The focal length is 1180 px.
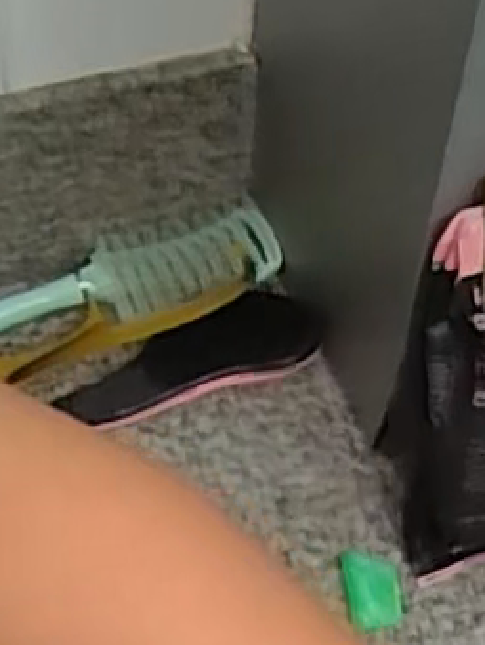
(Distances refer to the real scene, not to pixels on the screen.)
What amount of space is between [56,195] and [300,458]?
238 mm

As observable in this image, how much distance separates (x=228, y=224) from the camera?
865 millimetres

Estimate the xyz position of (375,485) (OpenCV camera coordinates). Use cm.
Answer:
(8.5, 10.4, 74.5)

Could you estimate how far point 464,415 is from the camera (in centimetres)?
64.5

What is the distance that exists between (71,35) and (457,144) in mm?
304

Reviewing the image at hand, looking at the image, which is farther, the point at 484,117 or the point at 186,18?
the point at 186,18

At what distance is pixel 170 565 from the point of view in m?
0.282

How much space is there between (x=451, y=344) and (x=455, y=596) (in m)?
0.164

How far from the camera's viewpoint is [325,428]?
2.516 feet

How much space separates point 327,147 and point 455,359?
12.14 inches

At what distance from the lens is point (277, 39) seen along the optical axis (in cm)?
82.6

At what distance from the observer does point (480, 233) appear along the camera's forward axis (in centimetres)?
58.4

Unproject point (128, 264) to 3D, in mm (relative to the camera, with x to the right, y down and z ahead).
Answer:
(-79, -41, 832)

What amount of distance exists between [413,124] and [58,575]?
65.0 centimetres

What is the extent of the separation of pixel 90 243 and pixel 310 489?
0.814 ft

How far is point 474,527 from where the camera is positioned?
685 mm

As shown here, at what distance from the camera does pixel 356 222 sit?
929 mm

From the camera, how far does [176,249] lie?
0.868 m

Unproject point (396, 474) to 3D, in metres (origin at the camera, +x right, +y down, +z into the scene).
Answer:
(0.100, 0.099, 0.762)
